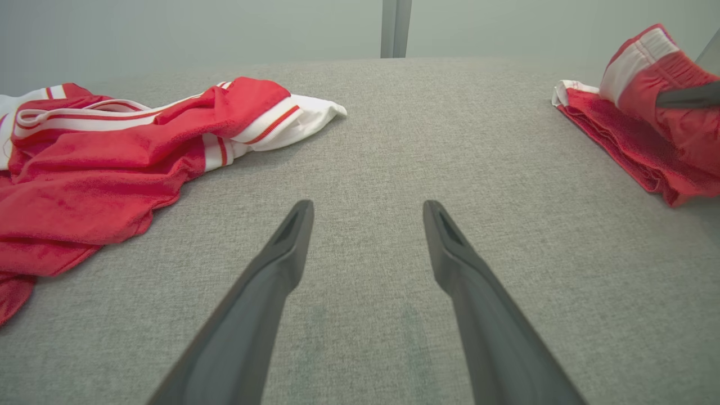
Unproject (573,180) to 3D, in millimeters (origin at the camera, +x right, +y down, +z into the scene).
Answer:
(157, -10, 200)

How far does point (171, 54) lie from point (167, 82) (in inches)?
14.97

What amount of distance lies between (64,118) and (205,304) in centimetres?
18.4

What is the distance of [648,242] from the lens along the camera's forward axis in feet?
0.54

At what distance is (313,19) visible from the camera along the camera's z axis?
0.59m

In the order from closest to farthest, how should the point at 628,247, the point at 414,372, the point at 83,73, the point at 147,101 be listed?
1. the point at 414,372
2. the point at 628,247
3. the point at 147,101
4. the point at 83,73

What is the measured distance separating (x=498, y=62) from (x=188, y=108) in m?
0.35

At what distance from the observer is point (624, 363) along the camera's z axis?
0.418 ft

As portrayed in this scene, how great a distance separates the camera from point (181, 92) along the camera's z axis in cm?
28.4

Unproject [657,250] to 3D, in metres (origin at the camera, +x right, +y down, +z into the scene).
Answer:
(0.185, 0.035, 0.162)

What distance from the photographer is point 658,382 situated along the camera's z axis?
0.12 meters

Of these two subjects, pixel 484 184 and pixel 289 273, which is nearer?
pixel 289 273

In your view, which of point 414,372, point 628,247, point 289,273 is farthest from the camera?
point 628,247

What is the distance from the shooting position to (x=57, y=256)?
14.1cm

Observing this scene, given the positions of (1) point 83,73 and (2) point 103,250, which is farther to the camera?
(1) point 83,73

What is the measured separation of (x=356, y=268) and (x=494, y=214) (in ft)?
0.32

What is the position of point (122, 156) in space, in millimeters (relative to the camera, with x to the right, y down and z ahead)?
(-157, -25, 176)

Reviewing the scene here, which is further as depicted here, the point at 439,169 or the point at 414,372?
the point at 439,169

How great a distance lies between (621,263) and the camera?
0.16 metres

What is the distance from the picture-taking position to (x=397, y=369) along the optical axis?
4.97 inches

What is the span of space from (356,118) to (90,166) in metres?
0.20

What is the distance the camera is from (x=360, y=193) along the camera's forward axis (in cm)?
18.9

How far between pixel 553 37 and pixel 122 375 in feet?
3.42
